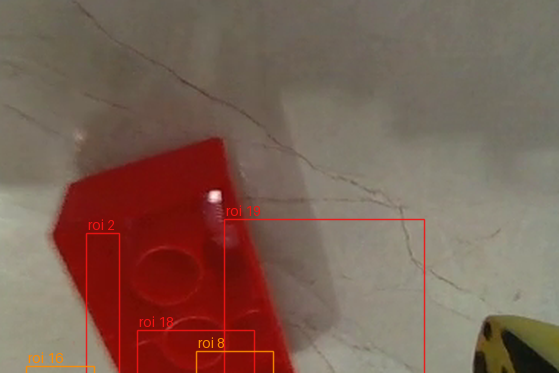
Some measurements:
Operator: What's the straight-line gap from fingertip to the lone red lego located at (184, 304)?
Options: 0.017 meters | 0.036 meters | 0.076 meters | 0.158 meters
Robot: 0.017 meters
